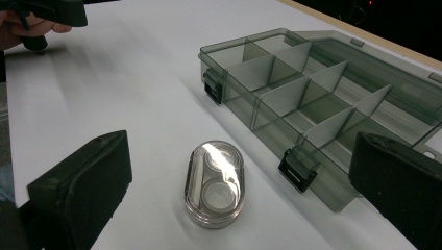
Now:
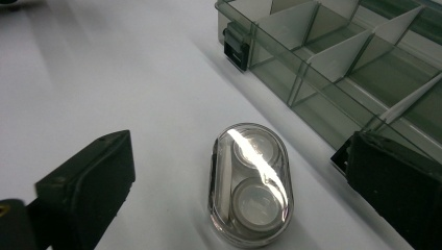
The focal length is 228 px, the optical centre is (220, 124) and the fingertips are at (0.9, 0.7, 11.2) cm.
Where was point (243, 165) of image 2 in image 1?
[211, 169]
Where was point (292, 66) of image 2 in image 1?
[250, 101]
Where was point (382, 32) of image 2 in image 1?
[317, 78]
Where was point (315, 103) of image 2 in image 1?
[271, 129]
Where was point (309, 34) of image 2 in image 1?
[270, 78]
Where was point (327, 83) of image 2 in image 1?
[274, 114]
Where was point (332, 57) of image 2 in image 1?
[280, 95]
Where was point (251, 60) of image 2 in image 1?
[224, 96]
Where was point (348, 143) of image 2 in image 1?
[286, 154]
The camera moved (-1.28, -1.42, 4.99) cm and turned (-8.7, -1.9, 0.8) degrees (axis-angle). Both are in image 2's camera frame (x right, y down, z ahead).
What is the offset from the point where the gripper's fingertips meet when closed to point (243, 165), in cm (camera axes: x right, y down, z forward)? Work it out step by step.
Match in image 1: (211, 169)
Lens distortion: small
With the camera's turn undone = (211, 169) rotated by (8.7, 1.9, -0.8) degrees = (219, 134)
Parallax in y = 134 - 165 = -31 px
Pixels from centre = 134 - 124 = 10 px
Depth = (focal length · move down - pixels from centre · move ahead) / parallax = (228 · (-1.42) - 10 · 4.99) / (-31) = (-323.76 - 49.9) / (-31) = -373.66 / (-31) = 12.1 cm
Right of the camera = (x - centre x) · depth / focal length = (243 - 220) · 12.1 / 228 = 1.2 cm
Down from the camera = (y - centre y) · depth / focal length = (165 - 124) · 12.1 / 228 = 2.2 cm
From the fingertips = (right, down, depth) - fingertips = (1.2, 2.2, 12.1) - (0.9, 0.7, 11.2) = (0.3, 1.5, 0.9) cm
Is that point where the fingertips would close? maybe
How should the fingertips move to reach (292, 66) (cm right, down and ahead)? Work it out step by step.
Match in image 1: (250, 101)
Lens distortion: small
With the camera's turn undone = (250, 101) rotated by (8.7, 1.9, -0.8) degrees = (258, 65)
Parallax in x = 258 - 292 = -34 px
Pixels from centre = 258 - 220 = 38 px
Depth = (focal length · move right - pixels from centre · move ahead) / parallax = (228 · (-1.28) - 38 · 4.99) / (-34) = (-291.84 - 189.62) / (-34) = -481.46 / (-34) = 14.2 cm
Right of the camera = (x - centre x) · depth / focal length = (292 - 220) · 14.2 / 228 = 4.5 cm
Down from the camera = (y - centre y) · depth / focal length = (66 - 124) · 14.2 / 228 = -3.6 cm
From the fingertips = (right, down, depth) - fingertips = (4.5, -3.6, 14.2) - (0.9, 0.7, 11.2) = (3.6, -4.3, 3.0) cm
Is that point where the fingertips would close? no
